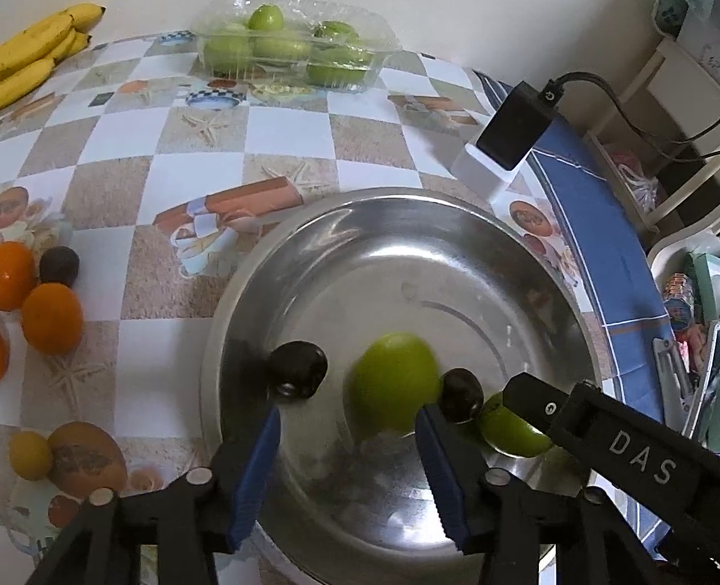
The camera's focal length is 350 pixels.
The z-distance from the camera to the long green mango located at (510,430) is 15.2 centimetres.
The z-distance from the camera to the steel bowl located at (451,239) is 21.8 centimetres.
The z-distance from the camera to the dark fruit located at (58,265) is 13.5 centimetres.
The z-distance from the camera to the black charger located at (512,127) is 22.3 centimetres.
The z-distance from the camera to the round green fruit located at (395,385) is 14.9 centimetres.
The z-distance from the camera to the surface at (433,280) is 21.4 centimetres.
